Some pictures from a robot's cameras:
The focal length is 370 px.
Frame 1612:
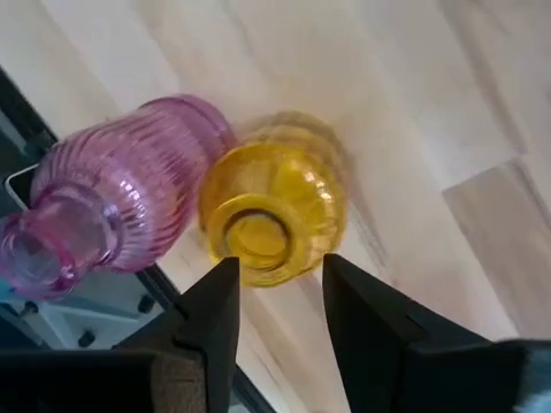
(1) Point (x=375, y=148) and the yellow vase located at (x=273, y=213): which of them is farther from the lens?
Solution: Point (x=375, y=148)
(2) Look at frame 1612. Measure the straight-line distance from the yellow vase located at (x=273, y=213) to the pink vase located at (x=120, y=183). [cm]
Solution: Around 5.9 centimetres
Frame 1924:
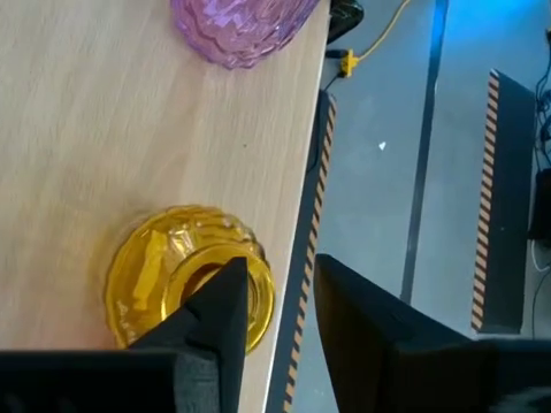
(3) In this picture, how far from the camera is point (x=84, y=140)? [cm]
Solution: Around 17.5 centimetres
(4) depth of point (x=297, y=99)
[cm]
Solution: Around 24.4 centimetres
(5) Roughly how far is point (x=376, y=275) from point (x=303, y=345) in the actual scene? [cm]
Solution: Around 45.8 centimetres
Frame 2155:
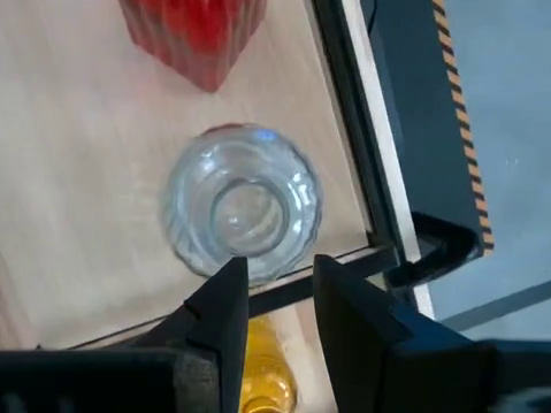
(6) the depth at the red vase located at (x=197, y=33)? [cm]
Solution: Around 13.3 centimetres
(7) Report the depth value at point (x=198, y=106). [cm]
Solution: Around 19.7 centimetres
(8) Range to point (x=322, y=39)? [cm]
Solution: Around 34.6 centimetres
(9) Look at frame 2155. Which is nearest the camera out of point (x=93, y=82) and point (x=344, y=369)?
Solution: Point (x=344, y=369)
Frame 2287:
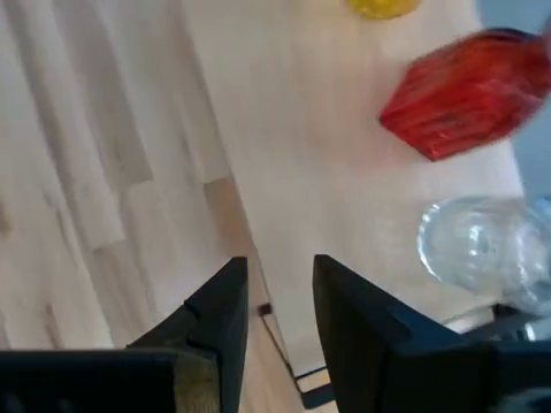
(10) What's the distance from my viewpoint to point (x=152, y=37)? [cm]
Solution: Around 36.4 centimetres
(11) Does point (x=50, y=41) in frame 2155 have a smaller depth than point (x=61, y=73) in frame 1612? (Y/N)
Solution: Y
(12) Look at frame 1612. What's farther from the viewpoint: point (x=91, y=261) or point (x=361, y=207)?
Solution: Point (x=361, y=207)
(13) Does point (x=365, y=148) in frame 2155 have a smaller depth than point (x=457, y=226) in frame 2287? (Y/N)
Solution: N
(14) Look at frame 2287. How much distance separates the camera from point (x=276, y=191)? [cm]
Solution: Around 24.3 centimetres
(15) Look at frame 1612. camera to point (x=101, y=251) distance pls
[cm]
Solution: Around 13.1 centimetres
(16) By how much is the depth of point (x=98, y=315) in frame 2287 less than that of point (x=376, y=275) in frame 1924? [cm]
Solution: 129.0 centimetres
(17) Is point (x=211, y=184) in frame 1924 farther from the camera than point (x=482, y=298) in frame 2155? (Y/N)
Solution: N
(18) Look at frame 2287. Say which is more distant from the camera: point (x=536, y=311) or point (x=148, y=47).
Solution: Point (x=148, y=47)
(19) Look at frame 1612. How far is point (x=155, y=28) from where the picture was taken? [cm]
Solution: Around 19.7 centimetres
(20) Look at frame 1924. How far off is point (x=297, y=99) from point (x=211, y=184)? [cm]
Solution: Around 8.3 centimetres
